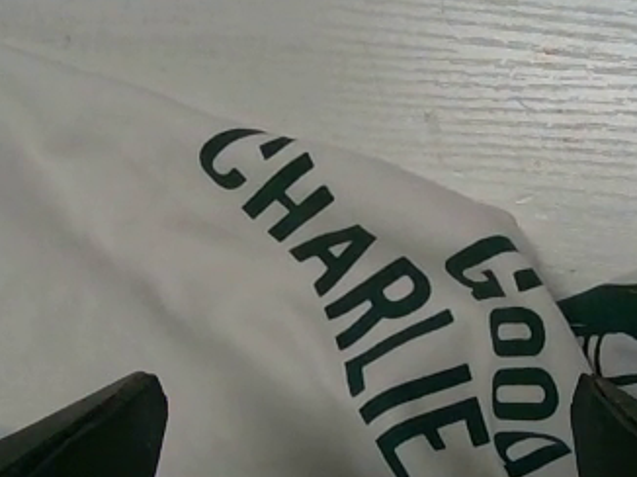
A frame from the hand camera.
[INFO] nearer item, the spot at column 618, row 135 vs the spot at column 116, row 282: spot at column 618, row 135
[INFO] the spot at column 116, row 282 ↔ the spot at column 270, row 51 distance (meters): 0.079
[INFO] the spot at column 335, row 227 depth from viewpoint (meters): 0.188
